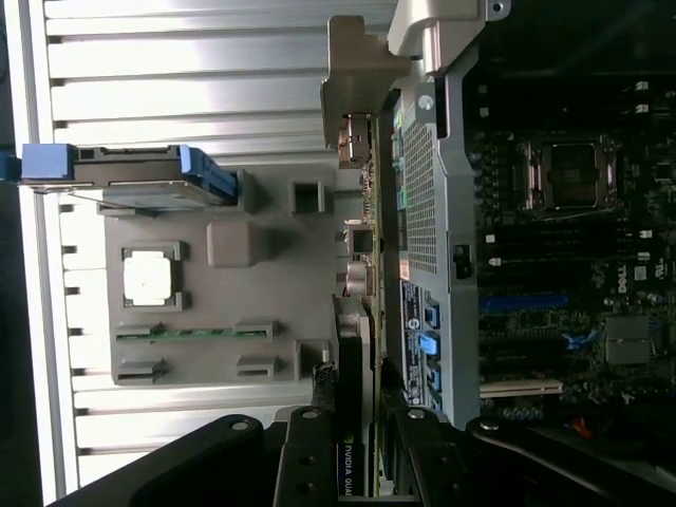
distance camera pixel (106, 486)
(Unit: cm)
Approx. 7.5cm
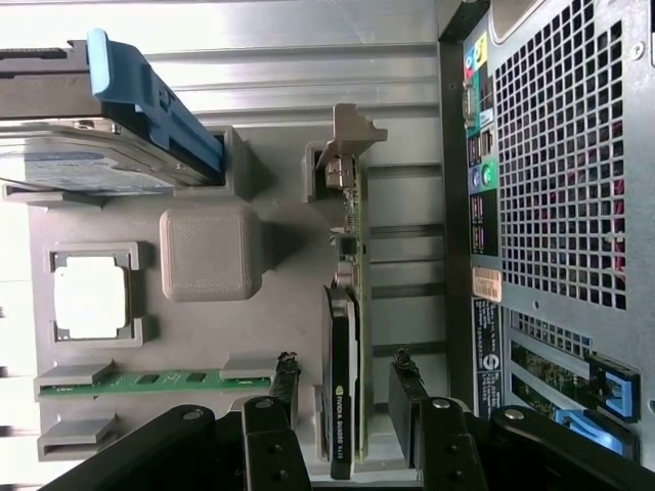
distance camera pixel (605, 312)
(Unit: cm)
Approx. 13.6cm
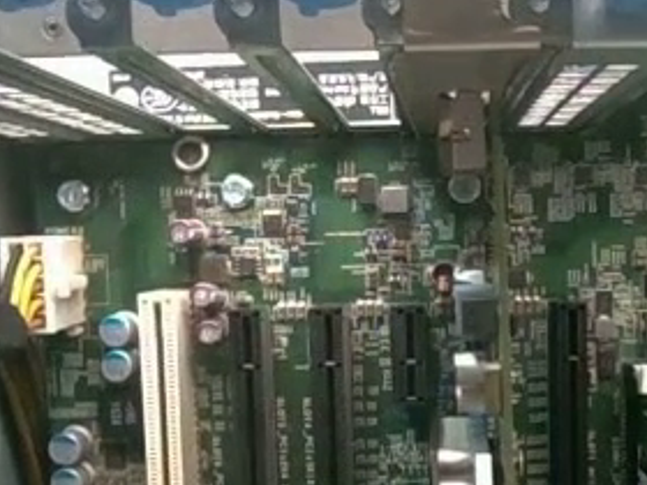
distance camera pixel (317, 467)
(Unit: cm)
Approx. 23.9cm
